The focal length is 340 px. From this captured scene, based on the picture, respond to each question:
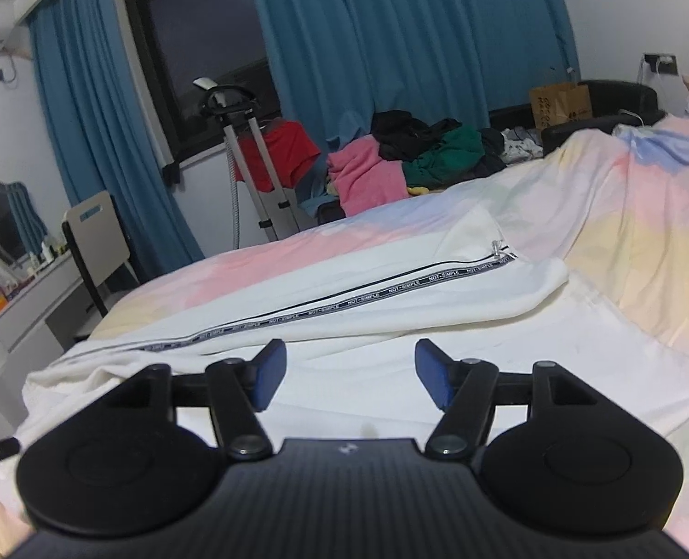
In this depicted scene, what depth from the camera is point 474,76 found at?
4.832 feet

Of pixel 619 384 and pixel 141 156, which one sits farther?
pixel 141 156

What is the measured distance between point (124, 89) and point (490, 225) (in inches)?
78.39

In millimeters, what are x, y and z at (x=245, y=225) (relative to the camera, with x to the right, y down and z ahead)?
(-573, -311, 1915)

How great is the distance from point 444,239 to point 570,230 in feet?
0.704

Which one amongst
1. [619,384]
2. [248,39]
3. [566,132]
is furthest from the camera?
[248,39]

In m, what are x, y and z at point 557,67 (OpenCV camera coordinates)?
(1.222, -1.212, 1.414)

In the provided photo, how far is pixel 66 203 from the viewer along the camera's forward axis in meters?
1.642

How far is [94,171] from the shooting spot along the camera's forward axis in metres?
1.656

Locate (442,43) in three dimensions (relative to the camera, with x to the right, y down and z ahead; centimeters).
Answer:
(50.2, -121.3, 141.2)

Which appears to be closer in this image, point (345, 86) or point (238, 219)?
point (345, 86)

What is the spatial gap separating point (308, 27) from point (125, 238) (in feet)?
4.562

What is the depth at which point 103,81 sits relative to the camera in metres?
1.378

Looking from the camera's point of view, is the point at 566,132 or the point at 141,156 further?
the point at 141,156

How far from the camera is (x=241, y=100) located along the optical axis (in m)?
1.243

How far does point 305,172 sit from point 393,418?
129.4 cm

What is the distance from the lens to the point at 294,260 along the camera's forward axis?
65.7 centimetres

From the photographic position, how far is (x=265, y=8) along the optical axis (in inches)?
49.99

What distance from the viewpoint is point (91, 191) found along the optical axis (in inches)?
66.58

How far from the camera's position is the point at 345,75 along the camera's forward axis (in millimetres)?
1505

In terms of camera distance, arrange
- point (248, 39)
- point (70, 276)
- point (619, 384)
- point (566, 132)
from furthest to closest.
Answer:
point (248, 39) > point (70, 276) > point (566, 132) > point (619, 384)

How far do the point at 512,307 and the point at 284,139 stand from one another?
1257mm

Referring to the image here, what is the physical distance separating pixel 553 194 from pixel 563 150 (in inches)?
8.29
